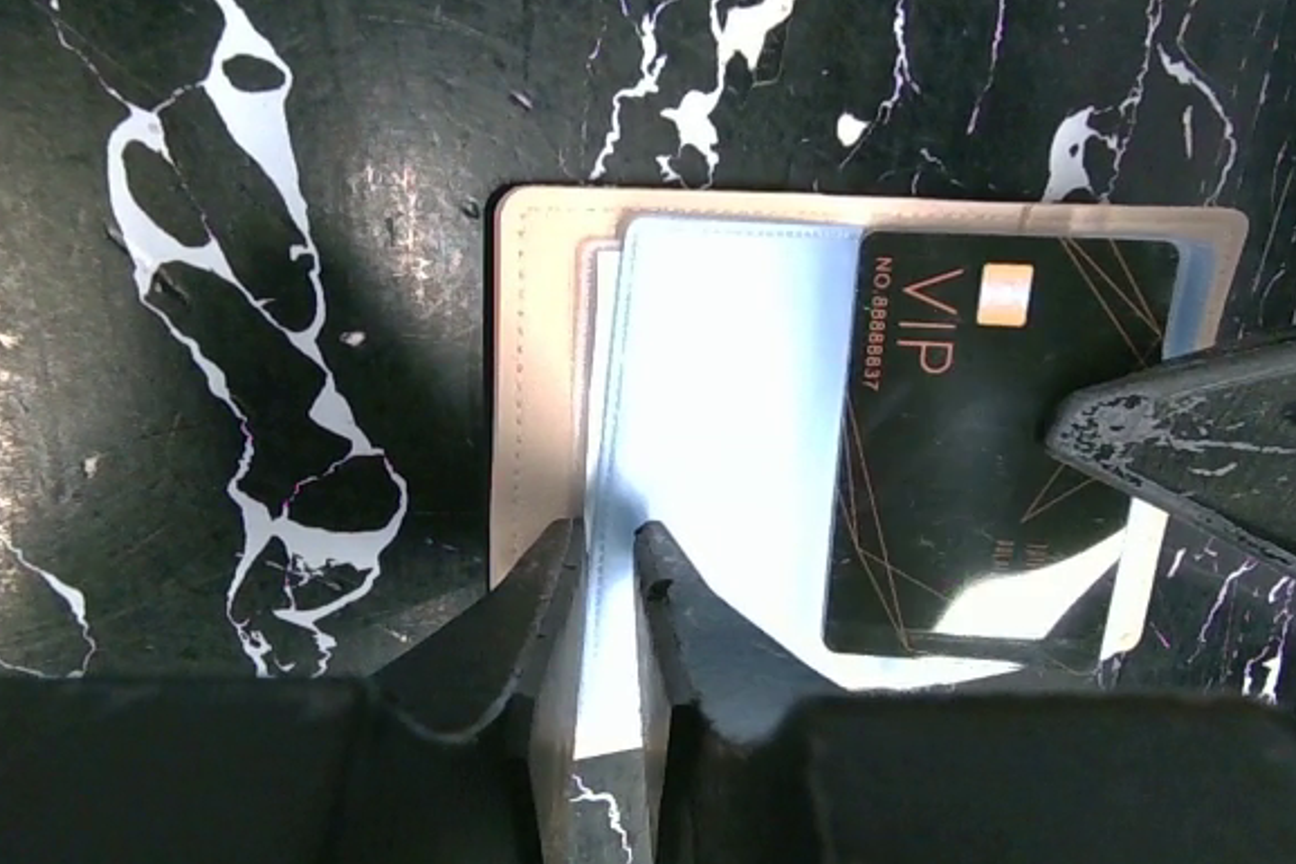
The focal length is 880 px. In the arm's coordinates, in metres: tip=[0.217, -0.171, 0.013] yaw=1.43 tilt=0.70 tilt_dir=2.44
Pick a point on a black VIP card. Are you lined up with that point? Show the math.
Black VIP card: pixel (980, 328)
Going straight down, the gripper lands at: (591, 526)
Offset right in the picture ≈ 0.069 m
Offset up in the picture ≈ 0.034 m
Picture right, in the arm's axes = (cos(yaw), sin(yaw)) = (cos(1.43), sin(1.43)) = (0.140, 0.990)
Picture up, in the arm's axes = (-sin(yaw), cos(yaw)) = (-0.990, 0.140)
Move = offset right × picture right + offset up × picture up = 0.069 × (0.140, 0.990) + 0.034 × (-0.990, 0.140) = (-0.024, 0.073) m
New position = tip + move = (0.217, -0.171) + (-0.024, 0.073) = (0.193, -0.098) m
Distance to move = √((-0.024)² + 0.073²) = 0.077 m
Lined up (within 0.02 m)? 0.077 ≥ 0.02, so no
